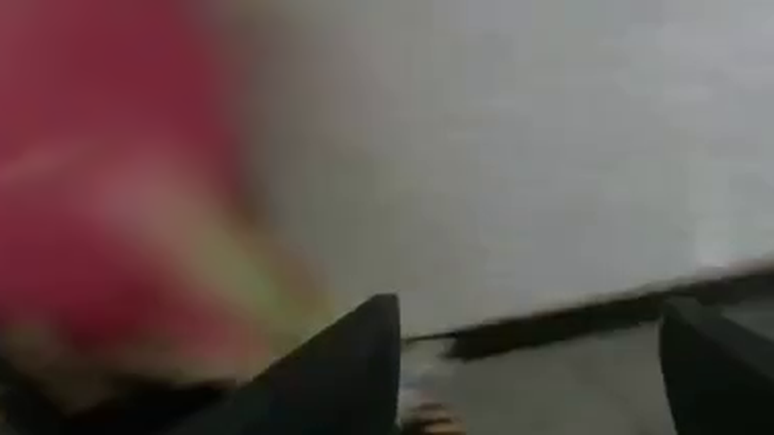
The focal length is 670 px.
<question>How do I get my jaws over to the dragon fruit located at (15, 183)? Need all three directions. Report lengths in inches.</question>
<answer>left 3.9 inches, then up 0.6 inches, then forward 1.0 inches</answer>
